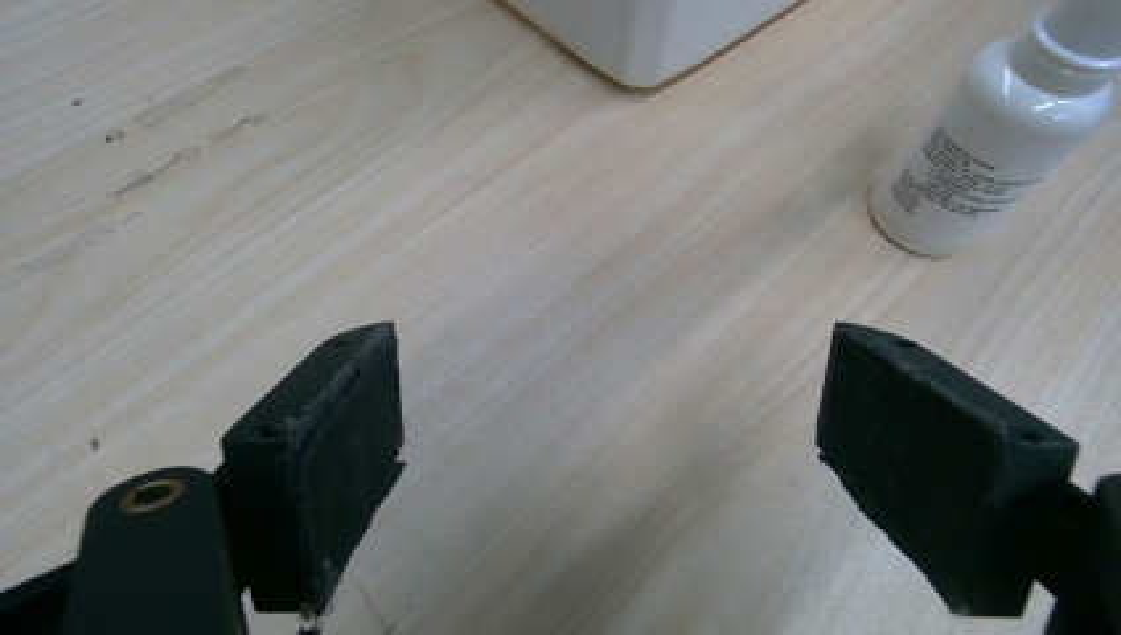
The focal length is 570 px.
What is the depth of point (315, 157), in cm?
18.6
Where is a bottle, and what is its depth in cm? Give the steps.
Pixel: (987, 141)
Endpoints: (963, 76), (1047, 168)
Size in the image = √((1047 − 963)² + (168 − 76)²) = 125 px
Actual size ≈ 2.9 cm
Depth = focal length × actual size / size in the image = 570 × 2.9 / 125 = 13.2 cm
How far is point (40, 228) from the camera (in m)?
0.172
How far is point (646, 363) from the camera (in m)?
0.154
